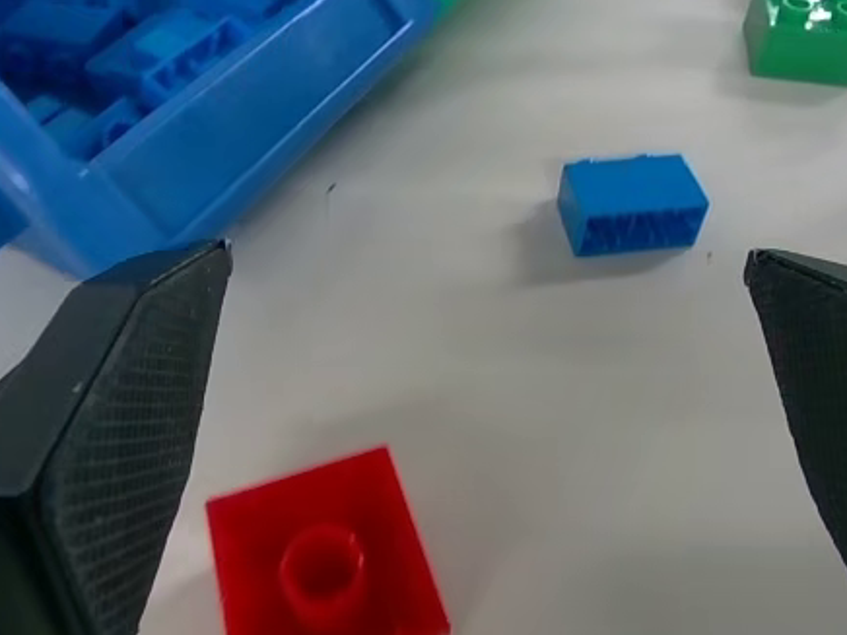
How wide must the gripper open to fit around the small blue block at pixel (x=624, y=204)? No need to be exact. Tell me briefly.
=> Looks like 24 mm.
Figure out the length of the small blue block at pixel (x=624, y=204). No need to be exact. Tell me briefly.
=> I'd say 36 mm.
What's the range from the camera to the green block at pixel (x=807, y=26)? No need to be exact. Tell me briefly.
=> About 241 mm.
